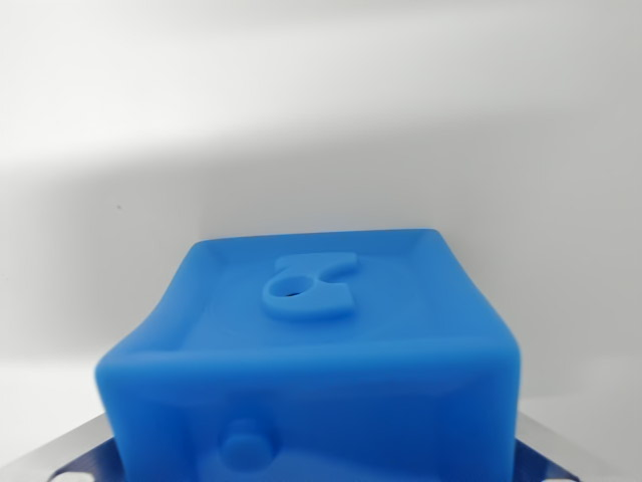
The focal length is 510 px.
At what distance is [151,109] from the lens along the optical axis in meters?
0.10

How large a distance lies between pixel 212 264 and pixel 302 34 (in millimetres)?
49

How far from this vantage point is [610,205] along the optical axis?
110 millimetres

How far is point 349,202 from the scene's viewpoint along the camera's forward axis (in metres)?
0.11

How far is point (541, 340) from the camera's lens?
0.392ft

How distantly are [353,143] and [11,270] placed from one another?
82 millimetres

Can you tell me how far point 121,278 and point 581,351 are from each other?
10.8 cm

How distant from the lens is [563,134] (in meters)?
0.11

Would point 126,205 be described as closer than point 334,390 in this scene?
No

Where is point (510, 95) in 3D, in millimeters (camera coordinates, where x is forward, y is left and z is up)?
(104, -37, 30)

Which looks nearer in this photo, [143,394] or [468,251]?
[143,394]

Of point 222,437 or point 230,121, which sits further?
point 230,121

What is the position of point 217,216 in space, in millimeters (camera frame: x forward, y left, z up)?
(111, 24, 6)

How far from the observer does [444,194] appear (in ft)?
0.36

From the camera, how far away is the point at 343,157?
0.352ft

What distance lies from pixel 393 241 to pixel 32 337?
87 mm

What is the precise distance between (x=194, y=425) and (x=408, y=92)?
0.241 ft

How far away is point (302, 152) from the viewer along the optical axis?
0.11 m

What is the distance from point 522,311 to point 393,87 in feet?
0.19

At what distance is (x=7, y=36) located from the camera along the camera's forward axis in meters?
0.10

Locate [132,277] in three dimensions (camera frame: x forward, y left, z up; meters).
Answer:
(0.116, 0.044, -0.008)
